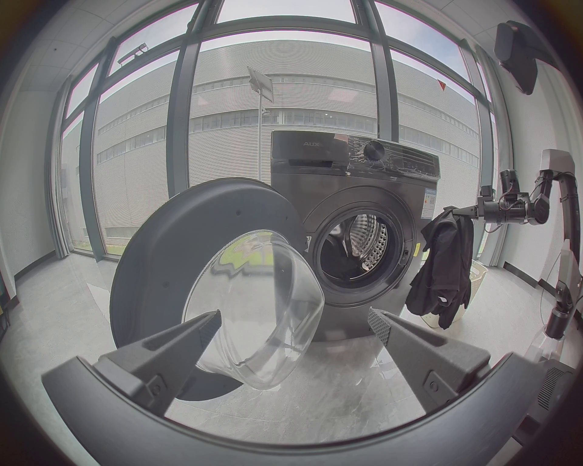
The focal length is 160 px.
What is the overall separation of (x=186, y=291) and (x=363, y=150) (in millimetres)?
509

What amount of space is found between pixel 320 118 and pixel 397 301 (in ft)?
3.812

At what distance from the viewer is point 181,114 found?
80.3cm

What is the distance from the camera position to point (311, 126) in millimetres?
929

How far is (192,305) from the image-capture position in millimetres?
170

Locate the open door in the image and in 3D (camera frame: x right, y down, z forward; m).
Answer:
[207,267], at (-0.108, 0.046, 0.186)

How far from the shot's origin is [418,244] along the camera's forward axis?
495mm

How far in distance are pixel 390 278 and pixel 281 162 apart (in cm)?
57.1

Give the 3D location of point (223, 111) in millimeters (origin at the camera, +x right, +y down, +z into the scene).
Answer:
(-480, -854, 891)

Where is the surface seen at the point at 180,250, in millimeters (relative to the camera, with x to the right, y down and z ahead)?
(-122, 20, 152)

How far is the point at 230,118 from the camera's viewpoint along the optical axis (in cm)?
90.8

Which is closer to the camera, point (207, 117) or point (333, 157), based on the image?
point (333, 157)

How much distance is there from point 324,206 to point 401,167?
10.91 inches

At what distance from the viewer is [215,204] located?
18.1 centimetres

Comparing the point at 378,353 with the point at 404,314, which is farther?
the point at 404,314

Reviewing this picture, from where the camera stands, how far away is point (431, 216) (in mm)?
462

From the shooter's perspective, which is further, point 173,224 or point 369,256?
point 369,256

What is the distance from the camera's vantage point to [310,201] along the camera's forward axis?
1.460 feet
